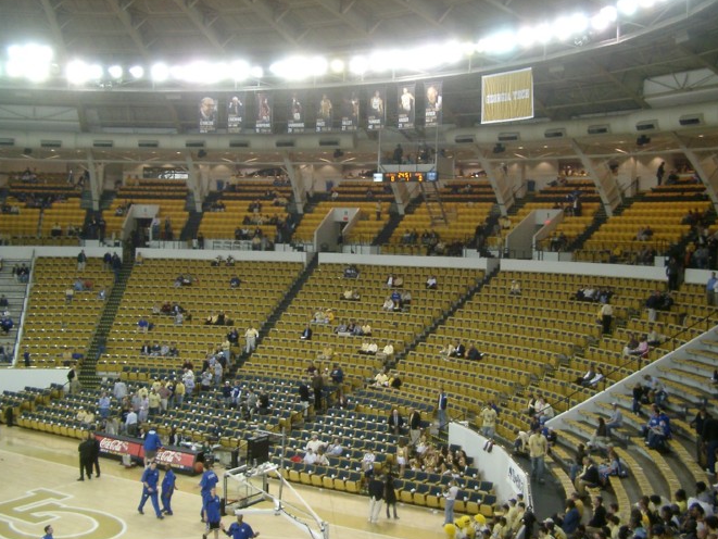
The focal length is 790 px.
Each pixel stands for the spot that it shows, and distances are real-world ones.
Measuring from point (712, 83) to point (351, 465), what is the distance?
1657 cm

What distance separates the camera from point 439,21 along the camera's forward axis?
26.8m

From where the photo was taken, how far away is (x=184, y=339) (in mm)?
32086

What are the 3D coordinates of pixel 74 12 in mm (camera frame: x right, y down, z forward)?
(-11444, -10325, 31963)

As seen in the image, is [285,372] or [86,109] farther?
[86,109]

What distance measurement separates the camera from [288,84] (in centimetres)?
3280

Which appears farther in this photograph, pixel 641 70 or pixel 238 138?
pixel 238 138

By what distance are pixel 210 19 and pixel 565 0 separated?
45.9ft

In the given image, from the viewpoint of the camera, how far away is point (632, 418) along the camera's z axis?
1883 cm

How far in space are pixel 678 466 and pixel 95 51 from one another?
29366 mm

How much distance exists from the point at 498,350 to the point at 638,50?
10.5 meters

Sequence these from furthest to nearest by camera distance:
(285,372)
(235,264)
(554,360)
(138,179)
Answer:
(138,179) > (235,264) > (285,372) > (554,360)

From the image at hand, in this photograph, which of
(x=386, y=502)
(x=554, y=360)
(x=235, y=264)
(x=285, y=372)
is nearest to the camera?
(x=386, y=502)

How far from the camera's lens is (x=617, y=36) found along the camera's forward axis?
22967 mm

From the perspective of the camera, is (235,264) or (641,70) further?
(235,264)

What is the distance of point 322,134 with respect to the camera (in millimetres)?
36926

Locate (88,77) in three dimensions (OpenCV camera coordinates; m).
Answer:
(-11.63, -8.24, 34.10)

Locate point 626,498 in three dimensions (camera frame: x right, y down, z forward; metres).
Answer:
(5.04, 4.31, 14.80)

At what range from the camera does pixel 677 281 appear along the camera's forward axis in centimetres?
2481

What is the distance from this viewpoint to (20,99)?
38.0 m

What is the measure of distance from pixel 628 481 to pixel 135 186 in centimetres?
3374

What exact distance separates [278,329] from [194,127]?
1259 cm

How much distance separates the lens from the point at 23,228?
39.6m
